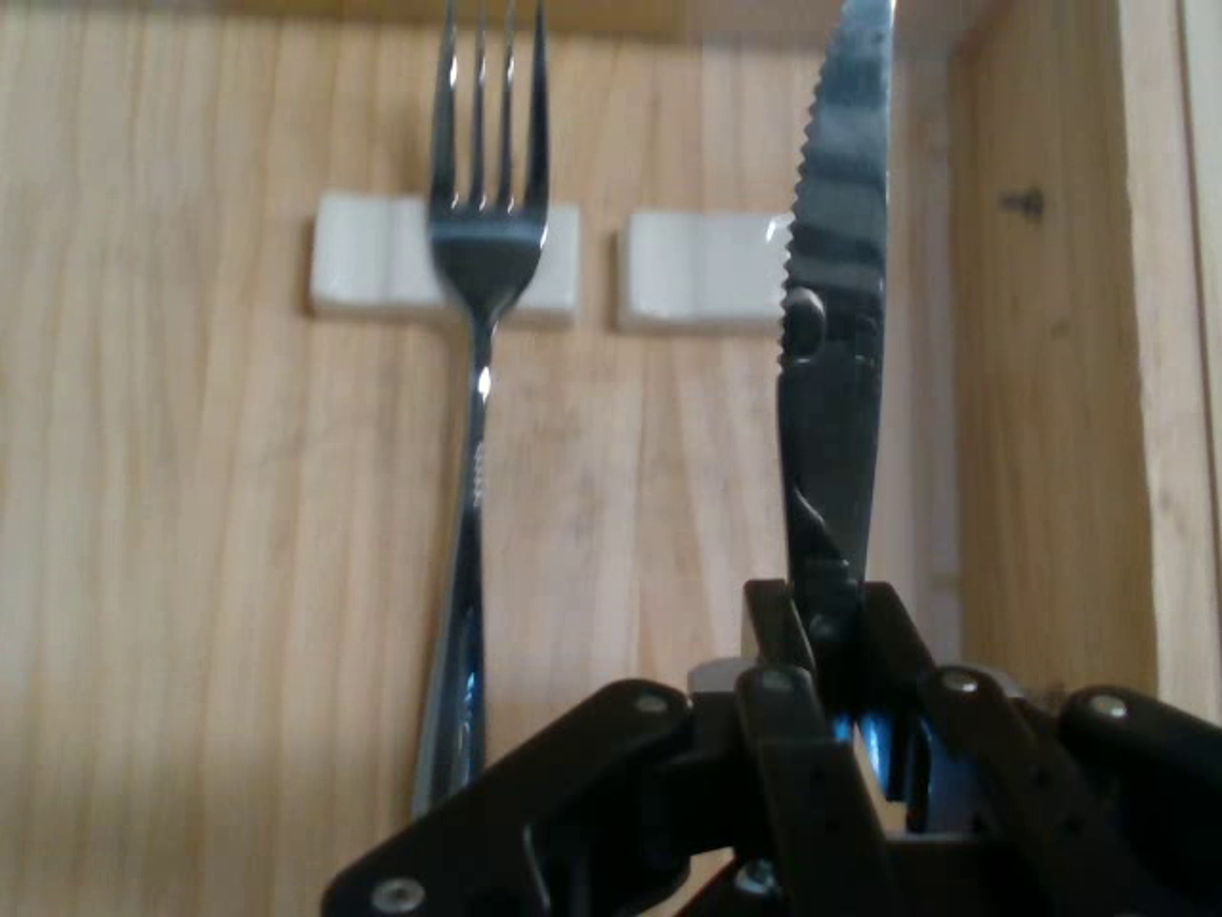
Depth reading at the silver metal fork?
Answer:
323 mm
